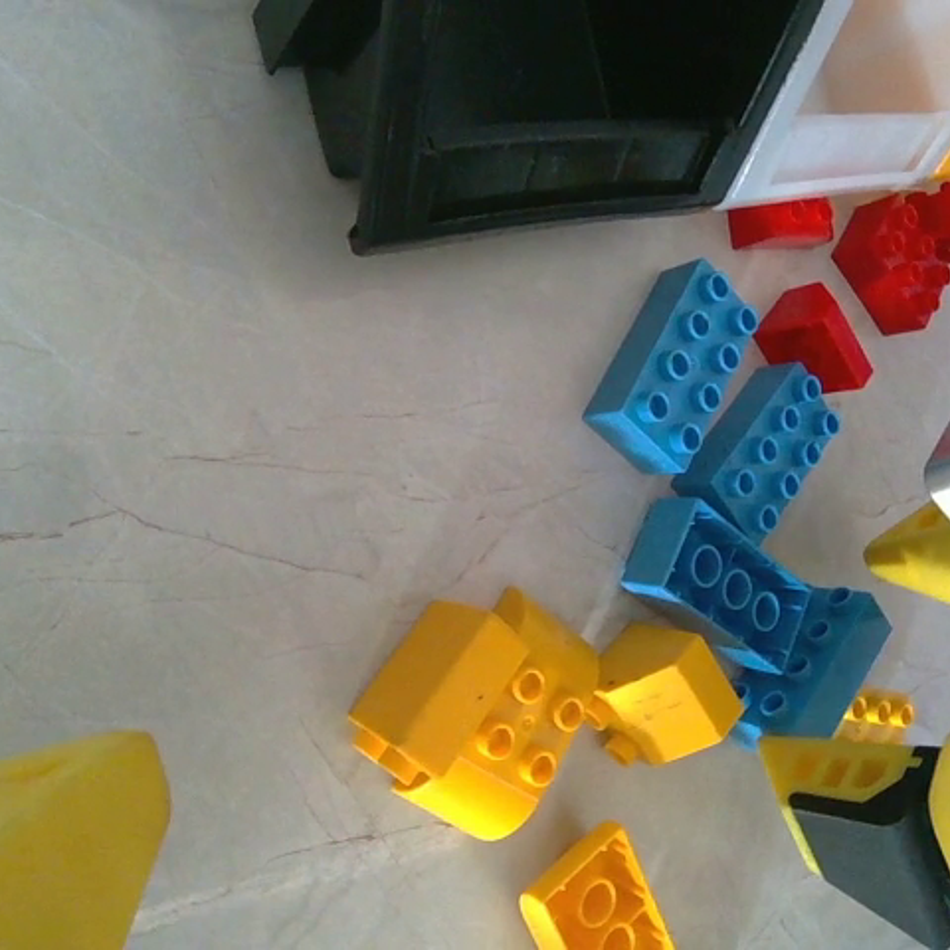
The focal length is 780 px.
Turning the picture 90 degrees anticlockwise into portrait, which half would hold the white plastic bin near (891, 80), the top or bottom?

top

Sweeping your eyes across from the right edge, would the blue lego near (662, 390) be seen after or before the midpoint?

before

